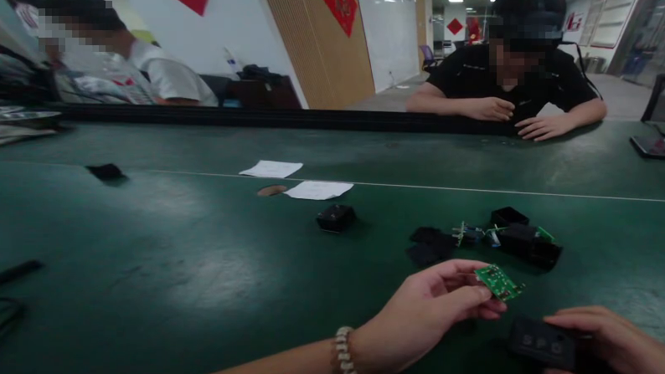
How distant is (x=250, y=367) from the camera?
21.0 centimetres

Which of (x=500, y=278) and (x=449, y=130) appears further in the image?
(x=449, y=130)

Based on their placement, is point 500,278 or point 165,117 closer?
point 500,278

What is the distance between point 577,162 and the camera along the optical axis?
1.473ft

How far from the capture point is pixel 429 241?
34.5cm

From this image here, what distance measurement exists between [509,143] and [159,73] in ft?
5.216

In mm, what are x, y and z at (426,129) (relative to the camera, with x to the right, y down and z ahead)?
(259, -223, 753)

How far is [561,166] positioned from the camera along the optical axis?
17.72 inches

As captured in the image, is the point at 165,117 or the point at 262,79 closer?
the point at 165,117

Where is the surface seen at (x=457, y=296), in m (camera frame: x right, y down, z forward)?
(0.089, 0.111, 0.181)

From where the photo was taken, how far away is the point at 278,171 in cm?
66.5

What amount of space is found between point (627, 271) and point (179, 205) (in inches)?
27.50

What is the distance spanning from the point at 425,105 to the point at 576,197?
0.608 m

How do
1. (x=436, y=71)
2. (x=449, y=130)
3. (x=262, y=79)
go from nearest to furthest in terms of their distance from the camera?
(x=449, y=130), (x=436, y=71), (x=262, y=79)

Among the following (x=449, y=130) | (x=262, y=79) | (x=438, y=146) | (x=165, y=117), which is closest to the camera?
(x=438, y=146)

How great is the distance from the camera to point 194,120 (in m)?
1.079

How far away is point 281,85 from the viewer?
8.835 ft

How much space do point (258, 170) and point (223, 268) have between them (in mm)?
334

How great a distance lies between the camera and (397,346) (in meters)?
0.181

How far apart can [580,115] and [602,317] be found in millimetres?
766

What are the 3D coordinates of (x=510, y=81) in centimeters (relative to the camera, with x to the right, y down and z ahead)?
(56.8, -48.3, 79.9)

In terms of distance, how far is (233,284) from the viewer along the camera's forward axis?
1.229 feet

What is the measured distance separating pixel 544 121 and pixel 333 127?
1.949 feet
